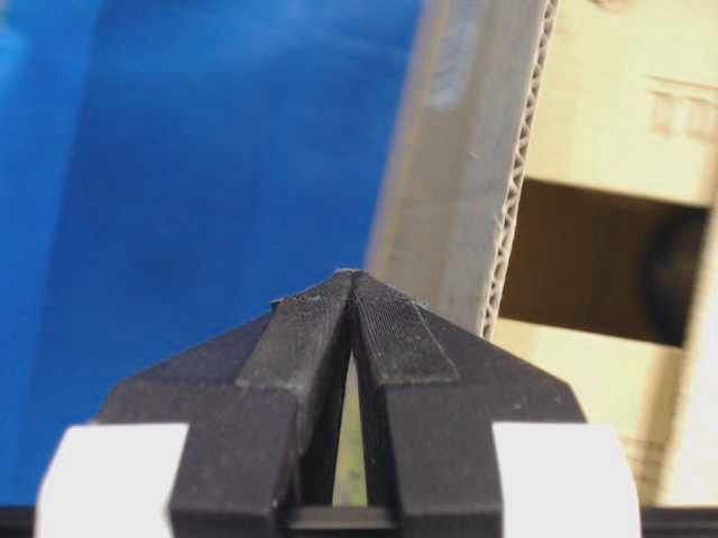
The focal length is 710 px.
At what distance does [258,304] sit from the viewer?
35.5 cm

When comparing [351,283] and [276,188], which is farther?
[276,188]

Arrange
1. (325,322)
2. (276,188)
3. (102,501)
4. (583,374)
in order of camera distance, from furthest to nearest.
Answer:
(276,188)
(583,374)
(325,322)
(102,501)

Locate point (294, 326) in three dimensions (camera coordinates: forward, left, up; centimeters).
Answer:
(10.7, 0.8, -0.9)

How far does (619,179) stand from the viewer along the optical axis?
0.764 ft

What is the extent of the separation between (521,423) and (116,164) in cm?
32.4

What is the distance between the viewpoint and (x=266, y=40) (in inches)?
13.89

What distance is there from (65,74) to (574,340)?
0.919 feet

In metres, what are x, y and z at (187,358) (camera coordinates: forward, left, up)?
(0.091, 0.020, -0.012)

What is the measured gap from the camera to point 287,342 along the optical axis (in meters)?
0.098

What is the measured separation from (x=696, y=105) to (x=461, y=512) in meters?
0.212

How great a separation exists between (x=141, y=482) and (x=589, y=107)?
0.208 m

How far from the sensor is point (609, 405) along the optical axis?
0.231m

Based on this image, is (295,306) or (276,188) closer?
(295,306)

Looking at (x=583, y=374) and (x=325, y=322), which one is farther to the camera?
(x=583, y=374)

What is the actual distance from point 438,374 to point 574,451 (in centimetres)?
2.0

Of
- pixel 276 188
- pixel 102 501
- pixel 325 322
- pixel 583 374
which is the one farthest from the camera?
pixel 276 188

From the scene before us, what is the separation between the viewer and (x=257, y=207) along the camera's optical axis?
1.165 feet

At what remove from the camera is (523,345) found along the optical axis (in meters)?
0.234

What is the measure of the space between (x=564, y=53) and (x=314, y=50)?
0.150m

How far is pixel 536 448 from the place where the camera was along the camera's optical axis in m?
0.070

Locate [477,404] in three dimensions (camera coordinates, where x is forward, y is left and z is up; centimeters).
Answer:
(7.7, -1.4, -1.5)

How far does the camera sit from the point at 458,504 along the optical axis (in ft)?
0.208
